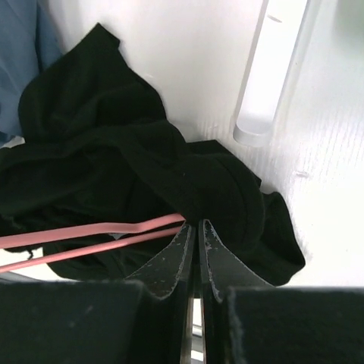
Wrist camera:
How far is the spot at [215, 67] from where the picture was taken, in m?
approximately 0.261 m
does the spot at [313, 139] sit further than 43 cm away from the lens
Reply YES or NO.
NO
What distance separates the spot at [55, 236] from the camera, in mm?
approximately 156 mm
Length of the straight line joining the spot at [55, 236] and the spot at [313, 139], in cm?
approximately 21.0 cm
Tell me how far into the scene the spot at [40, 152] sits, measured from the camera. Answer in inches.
approximately 10.2 in
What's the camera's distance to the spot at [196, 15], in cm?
approximately 25.9 cm
